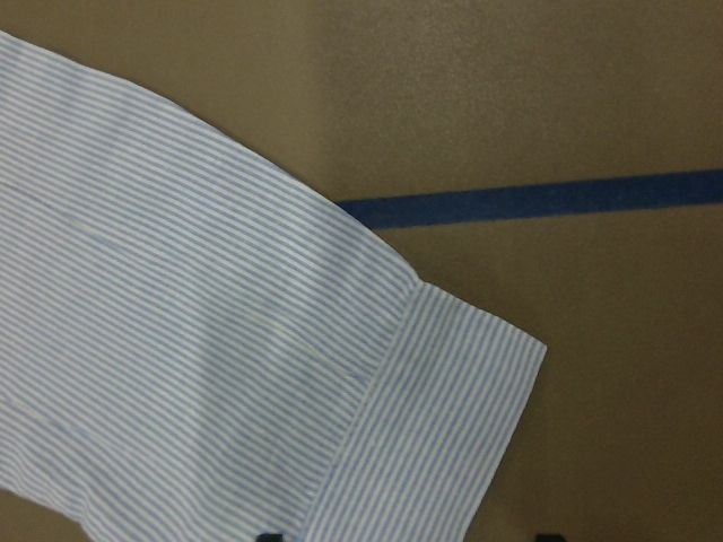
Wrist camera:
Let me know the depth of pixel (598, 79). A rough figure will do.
16 centimetres.

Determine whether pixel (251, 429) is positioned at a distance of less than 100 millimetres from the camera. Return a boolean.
False

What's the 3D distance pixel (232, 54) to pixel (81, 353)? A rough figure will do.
12 centimetres.

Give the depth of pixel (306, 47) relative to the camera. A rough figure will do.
17 centimetres.

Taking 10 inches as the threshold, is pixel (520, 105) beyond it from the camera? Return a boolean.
False

